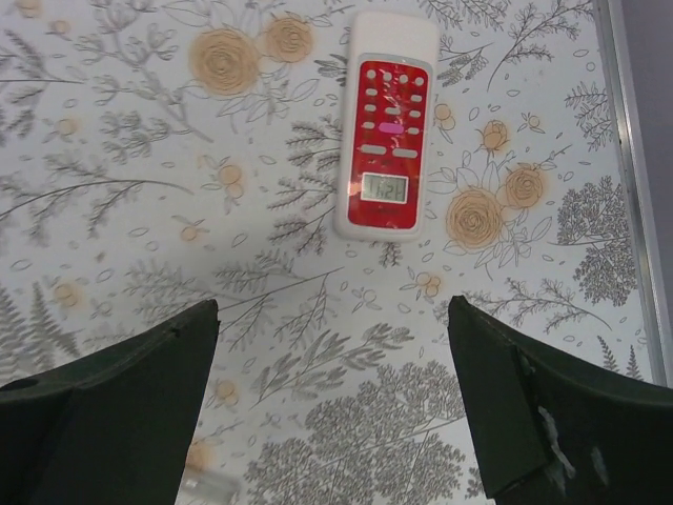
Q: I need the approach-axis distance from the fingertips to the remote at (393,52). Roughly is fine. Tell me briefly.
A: 16 centimetres ahead.
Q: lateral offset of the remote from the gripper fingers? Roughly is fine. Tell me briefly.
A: I'd say 3 centimetres to the right.
